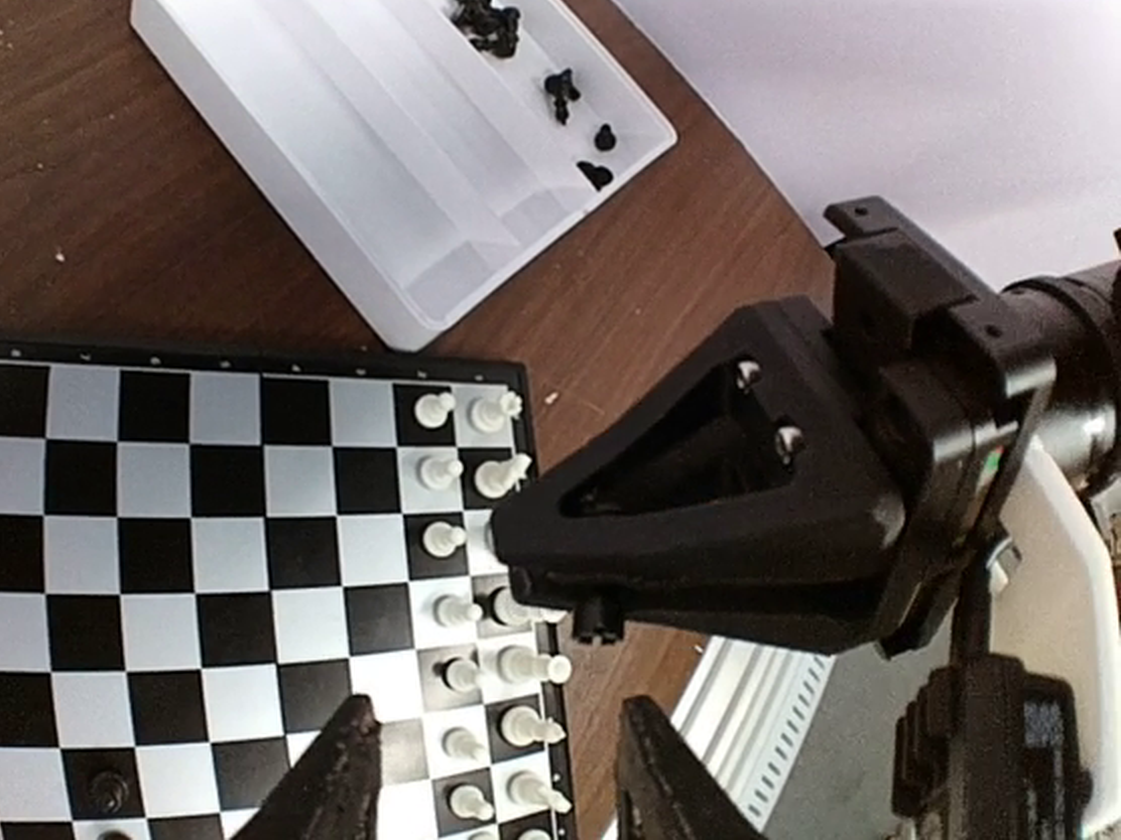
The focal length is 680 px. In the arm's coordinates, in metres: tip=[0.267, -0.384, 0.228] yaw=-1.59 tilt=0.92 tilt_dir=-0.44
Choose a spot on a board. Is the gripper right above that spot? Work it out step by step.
Board: at (186, 563)
Going straight down, the gripper lands at: (270, 660)
Error right in the image ≈ -0.039 m
Error up in the image ≈ 0.037 m
Image right, in the arm's axes = (cos(yaw), sin(yaw)) = (cos(-1.59), sin(-1.59)) = (-0.019, -1.000)
Image up, in the arm's axes = (-sin(yaw), cos(yaw)) = (1.000, -0.019)
Move = error right · image right + error up · image up = -0.039 · (-0.019, -1.000) + 0.037 · (1.000, -0.019) = (0.038, 0.038) m
Goal = tip + move = (0.267, -0.384) + (0.038, 0.038) = (0.305, -0.346) m
Length of the move = √(0.038² + 0.038²) = 0.054 m
Lined up (within 0.02 m)? 0.054 ≥ 0.02, so no
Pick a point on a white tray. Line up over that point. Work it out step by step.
White tray: at (410, 154)
Going straight down, the gripper lands at: (270, 660)
Error right in the image ≈ 0.048 m
Error up in the image ≈ 0.278 m
Image right, in the arm's axes = (cos(yaw), sin(yaw)) = (cos(-1.59), sin(-1.59)) = (-0.019, -1.000)
Image up, in the arm's axes = (-sin(yaw), cos(yaw)) = (1.000, -0.019)
Move = error right · image right + error up · image up = 0.048 · (-0.019, -1.000) + 0.278 · (1.000, -0.019) = (0.277, -0.053) m
Goal = tip + move = (0.267, -0.384) + (0.277, -0.053) = (0.544, -0.437) m
Length of the move = √(0.277² + (-0.053)²) = 0.282 m
Lined up already (within 0.02 m)? 0.282 ≥ 0.02, so no
